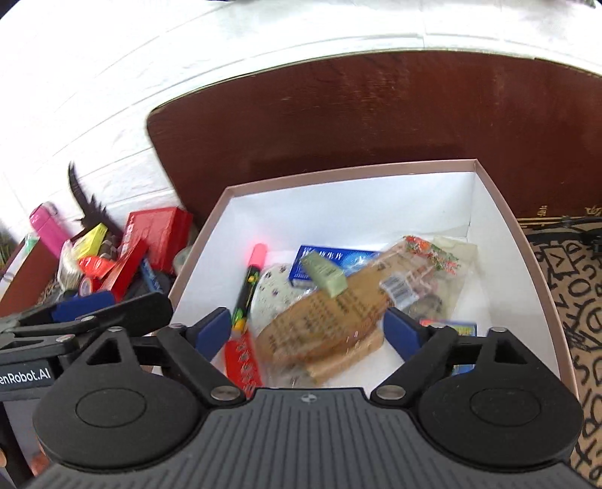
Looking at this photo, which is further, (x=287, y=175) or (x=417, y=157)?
(x=287, y=175)

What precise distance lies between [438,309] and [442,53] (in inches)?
10.48

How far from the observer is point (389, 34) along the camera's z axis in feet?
0.76

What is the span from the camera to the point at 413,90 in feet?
0.82

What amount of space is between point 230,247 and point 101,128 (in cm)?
31.7

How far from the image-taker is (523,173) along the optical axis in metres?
0.28

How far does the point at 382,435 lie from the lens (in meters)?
0.04

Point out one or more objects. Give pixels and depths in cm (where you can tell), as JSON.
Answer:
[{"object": "tan packet", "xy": [324, 331], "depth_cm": 25.8}, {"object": "yellow box", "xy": [91, 235], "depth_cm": 42.6}, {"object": "pink-capped marker", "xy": [246, 289], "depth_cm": 35.1}, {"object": "patterned mat", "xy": [564, 282]}, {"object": "pale green block", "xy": [326, 278], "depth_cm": 28.6}, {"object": "pink bottle", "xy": [49, 230]}]

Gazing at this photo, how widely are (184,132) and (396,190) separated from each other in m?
0.28

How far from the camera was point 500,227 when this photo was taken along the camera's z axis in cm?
22.2

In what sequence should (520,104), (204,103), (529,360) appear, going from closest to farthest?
1. (529,360)
2. (520,104)
3. (204,103)

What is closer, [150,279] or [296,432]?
[296,432]

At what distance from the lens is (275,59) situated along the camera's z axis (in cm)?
26.8

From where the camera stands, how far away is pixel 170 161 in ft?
1.18

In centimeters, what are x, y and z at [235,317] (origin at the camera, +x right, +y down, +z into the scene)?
(-8.9, 8.6, 32.2)

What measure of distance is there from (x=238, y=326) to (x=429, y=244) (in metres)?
0.24

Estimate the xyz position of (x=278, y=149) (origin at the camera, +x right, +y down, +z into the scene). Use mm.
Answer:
(-38, -117, 328)

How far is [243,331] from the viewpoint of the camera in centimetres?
31.2
